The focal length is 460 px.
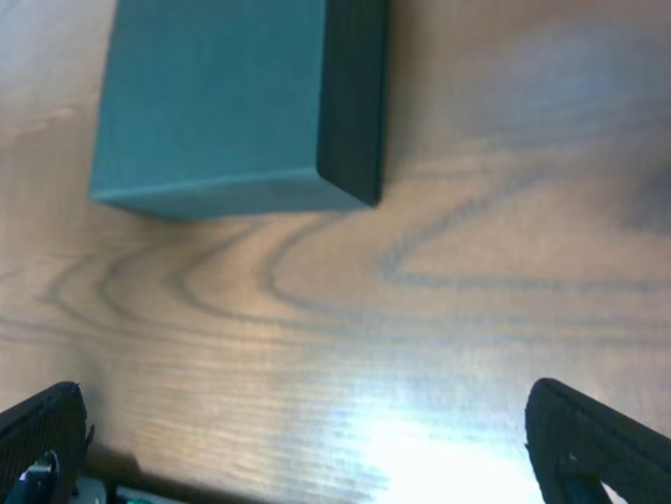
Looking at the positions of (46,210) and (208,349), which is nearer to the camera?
(208,349)

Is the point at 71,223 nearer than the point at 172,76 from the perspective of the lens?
No

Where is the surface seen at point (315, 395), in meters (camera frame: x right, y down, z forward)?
(-0.014, 0.097, 0.307)

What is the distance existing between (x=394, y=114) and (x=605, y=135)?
122 millimetres

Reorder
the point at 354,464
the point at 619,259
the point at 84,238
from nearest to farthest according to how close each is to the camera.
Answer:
1. the point at 619,259
2. the point at 354,464
3. the point at 84,238

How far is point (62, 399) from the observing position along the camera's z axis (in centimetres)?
8.4

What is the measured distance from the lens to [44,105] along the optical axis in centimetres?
55.1

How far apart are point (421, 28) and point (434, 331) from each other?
0.198 meters

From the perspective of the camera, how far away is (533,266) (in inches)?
10.01

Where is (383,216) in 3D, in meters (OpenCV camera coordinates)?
(0.031, -0.023, 0.301)

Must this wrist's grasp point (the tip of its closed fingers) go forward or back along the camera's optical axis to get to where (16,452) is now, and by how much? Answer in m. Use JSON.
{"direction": "back", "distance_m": 0.023}

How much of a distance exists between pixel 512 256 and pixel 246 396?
20.9 cm

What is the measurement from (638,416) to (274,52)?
26.2 centimetres

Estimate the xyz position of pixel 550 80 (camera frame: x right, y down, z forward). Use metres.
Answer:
(0.120, -0.096, 0.263)

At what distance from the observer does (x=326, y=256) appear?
1.043 feet

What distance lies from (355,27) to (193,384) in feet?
0.946

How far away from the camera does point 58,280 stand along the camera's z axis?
48.1cm

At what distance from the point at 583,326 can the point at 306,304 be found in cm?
16.7

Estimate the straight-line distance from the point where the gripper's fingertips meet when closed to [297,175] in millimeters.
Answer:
163

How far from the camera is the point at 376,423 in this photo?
11.18 inches

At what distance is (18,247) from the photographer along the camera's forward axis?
0.535m

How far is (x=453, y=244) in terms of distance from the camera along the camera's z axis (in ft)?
0.907

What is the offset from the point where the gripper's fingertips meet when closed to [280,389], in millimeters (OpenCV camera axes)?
(-32, 64, 226)

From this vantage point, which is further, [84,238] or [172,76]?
[84,238]

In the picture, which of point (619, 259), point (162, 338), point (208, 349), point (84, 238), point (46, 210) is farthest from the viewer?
point (46, 210)

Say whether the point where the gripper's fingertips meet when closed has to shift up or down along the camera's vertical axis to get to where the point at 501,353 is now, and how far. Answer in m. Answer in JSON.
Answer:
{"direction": "down", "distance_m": 0.021}

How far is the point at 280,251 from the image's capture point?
0.338 m
